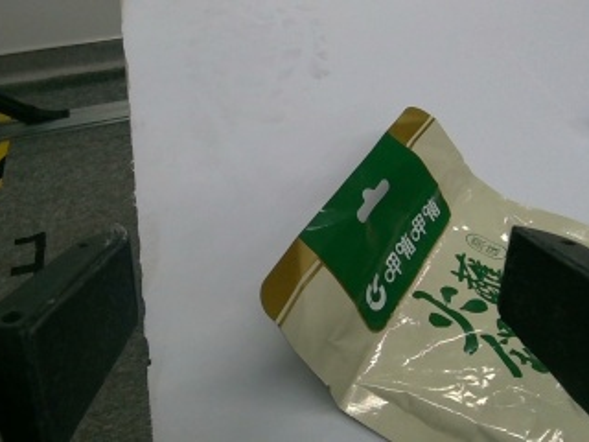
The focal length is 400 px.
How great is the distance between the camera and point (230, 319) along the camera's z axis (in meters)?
0.156

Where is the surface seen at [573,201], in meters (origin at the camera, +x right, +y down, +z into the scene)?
(0.136, -0.009, 0.200)

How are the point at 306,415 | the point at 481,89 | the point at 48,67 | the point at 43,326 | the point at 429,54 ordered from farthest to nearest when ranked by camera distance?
the point at 48,67
the point at 429,54
the point at 481,89
the point at 306,415
the point at 43,326

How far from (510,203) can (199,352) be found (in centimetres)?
16.0

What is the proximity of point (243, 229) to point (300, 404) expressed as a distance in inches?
3.12

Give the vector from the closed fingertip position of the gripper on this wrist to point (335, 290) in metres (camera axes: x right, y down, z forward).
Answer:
(0.010, 0.017, 0.026)

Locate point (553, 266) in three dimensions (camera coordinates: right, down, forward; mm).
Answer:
(52, 9, 82)

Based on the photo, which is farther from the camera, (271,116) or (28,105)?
(28,105)

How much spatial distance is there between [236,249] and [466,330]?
0.324 ft

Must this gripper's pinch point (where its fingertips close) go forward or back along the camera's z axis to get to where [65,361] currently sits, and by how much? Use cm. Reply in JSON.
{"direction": "back", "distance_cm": 4.9}

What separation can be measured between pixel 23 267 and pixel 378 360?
3.067 feet

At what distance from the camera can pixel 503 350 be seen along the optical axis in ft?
0.499

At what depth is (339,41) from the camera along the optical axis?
28.8cm

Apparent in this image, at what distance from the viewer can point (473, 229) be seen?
0.188m

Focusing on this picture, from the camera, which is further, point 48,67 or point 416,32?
point 48,67

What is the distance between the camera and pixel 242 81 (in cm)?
25.4

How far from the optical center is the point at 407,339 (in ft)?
0.503

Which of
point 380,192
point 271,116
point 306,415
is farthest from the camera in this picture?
point 271,116

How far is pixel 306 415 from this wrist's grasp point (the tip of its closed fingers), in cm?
6.3

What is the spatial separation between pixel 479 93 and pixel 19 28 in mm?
1403

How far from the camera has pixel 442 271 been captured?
0.567ft

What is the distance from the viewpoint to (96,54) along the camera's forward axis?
1.282 m

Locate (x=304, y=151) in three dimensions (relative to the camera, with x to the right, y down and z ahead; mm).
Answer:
(5, -37, 216)

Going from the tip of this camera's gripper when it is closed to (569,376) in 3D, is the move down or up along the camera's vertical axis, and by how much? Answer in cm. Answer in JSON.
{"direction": "down", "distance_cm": 2.3}

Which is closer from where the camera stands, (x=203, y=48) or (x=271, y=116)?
(x=271, y=116)

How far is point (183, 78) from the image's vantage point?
0.254 m

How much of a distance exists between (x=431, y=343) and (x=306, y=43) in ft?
0.729
